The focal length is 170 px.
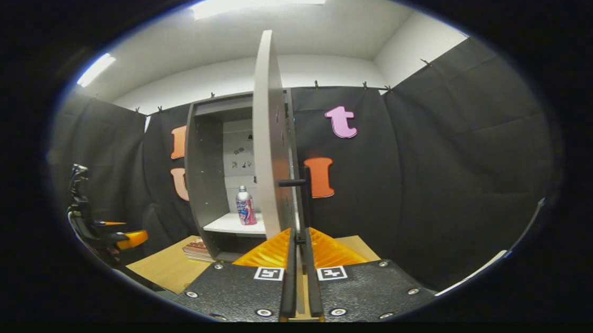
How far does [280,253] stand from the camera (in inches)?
3.57

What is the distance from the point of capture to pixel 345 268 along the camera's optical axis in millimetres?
65

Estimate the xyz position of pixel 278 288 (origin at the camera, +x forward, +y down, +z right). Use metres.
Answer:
(0.053, 0.058, -0.008)

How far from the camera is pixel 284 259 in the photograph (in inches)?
3.28

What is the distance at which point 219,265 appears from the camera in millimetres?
67

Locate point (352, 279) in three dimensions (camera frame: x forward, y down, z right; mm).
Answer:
(55, 56, 24)

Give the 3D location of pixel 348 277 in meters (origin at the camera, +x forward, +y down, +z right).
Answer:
(0.057, 0.056, 0.023)

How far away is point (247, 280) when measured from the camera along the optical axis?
58 mm

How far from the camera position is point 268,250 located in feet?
0.314

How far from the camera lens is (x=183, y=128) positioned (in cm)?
84.8

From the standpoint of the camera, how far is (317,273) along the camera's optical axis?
0.063 m

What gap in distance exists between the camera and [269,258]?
0.084 m
